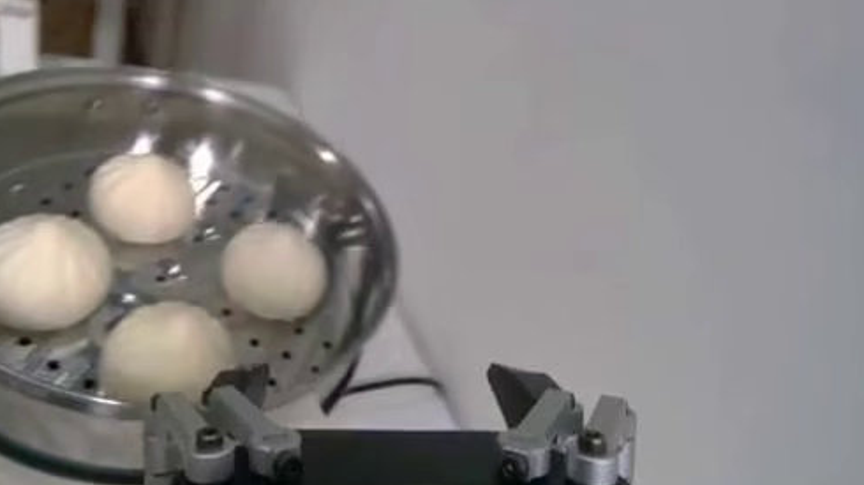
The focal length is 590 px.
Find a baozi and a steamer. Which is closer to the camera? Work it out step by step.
Baozi: pixel (39, 270), depth ≈ 32.8 cm
Steamer: pixel (367, 251), depth ≈ 42.2 cm
Comparison: 32.8 < 42.2
Answer: baozi
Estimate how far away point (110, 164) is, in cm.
42.1
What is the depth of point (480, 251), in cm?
58.3
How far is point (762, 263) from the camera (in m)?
0.354
